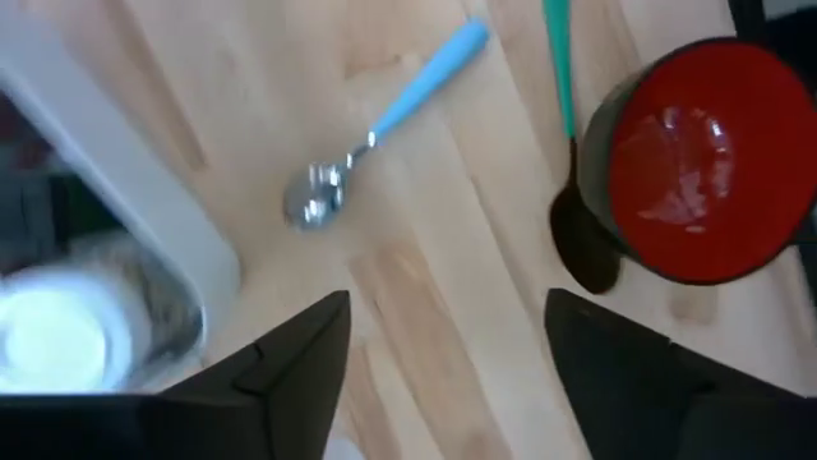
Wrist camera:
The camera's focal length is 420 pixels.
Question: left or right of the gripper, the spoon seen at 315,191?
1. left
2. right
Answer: 1.

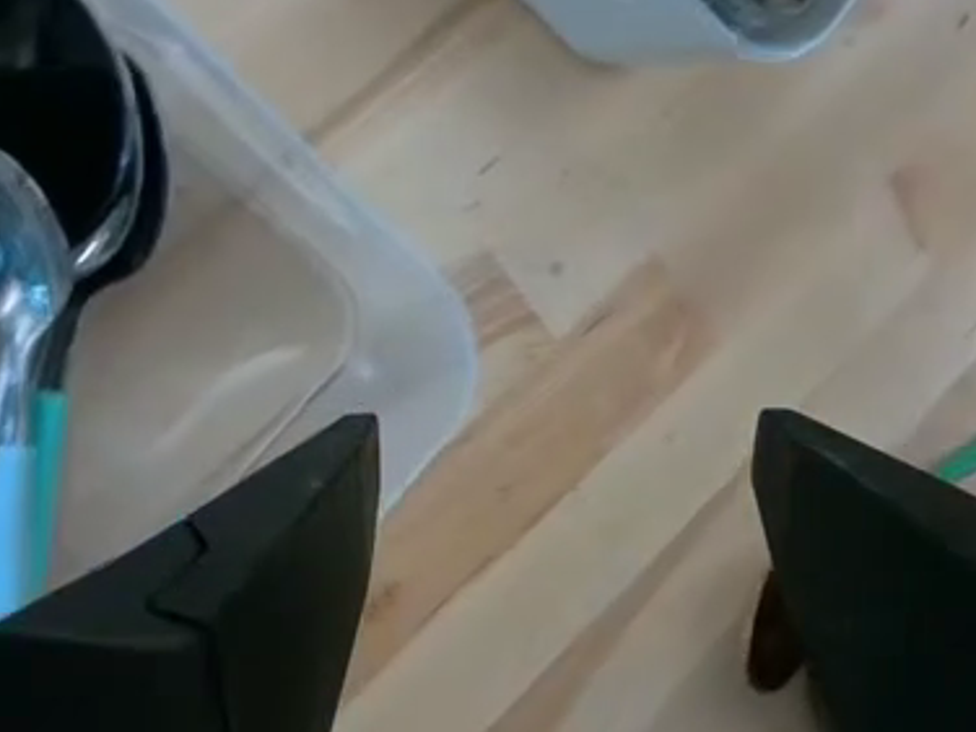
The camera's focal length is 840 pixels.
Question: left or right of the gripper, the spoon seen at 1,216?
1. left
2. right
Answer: 1.

